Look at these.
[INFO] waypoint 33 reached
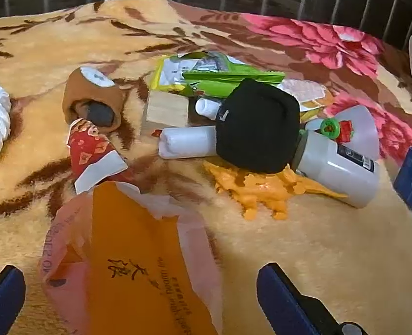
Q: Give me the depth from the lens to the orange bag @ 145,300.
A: From the lens, the orange bag @ 145,300 is about 0.098m away.
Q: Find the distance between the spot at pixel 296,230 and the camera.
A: From where the picture was taken, the spot at pixel 296,230 is about 0.215m away.
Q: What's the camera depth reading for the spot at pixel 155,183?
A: The spot at pixel 155,183 lies at roughly 0.226m from the camera.
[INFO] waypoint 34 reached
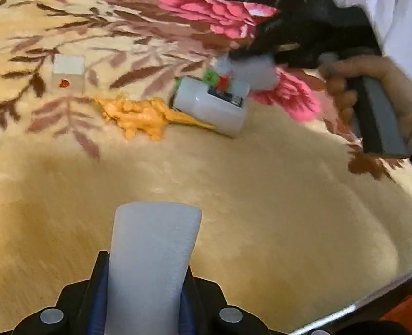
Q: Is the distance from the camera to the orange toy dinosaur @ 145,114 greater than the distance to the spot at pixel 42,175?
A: Yes
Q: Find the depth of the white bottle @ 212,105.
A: The range from the camera to the white bottle @ 212,105 is 0.313m.
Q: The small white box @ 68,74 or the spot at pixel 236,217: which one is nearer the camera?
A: Measured from the camera, the closer of the small white box @ 68,74 and the spot at pixel 236,217 is the spot at pixel 236,217.
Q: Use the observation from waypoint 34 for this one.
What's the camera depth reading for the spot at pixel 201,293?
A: The spot at pixel 201,293 appears at a camera distance of 0.092m.
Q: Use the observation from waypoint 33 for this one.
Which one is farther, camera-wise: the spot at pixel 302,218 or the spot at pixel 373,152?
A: Comparing the spot at pixel 373,152 and the spot at pixel 302,218, the more distant object is the spot at pixel 373,152.
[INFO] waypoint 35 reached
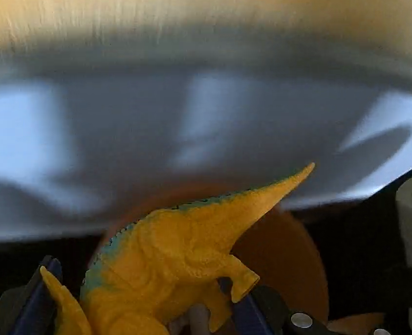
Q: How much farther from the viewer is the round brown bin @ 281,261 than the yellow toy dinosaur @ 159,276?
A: The depth gap between the yellow toy dinosaur @ 159,276 and the farther round brown bin @ 281,261 is 0.238m.
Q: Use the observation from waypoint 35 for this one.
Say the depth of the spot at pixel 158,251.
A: From the lens, the spot at pixel 158,251 is about 0.080m away.
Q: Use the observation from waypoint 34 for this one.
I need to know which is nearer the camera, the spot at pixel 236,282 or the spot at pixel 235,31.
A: Between the spot at pixel 236,282 and the spot at pixel 235,31, the one more in the foreground is the spot at pixel 236,282.
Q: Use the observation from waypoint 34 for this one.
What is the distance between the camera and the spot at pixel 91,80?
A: The spot at pixel 91,80 sits 0.330m from the camera.
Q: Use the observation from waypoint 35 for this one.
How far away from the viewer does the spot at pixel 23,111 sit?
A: The range from the camera to the spot at pixel 23,111 is 0.163m.
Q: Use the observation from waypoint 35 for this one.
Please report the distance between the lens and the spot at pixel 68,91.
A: Along the camera's viewing axis, the spot at pixel 68,91 is 0.161m out.
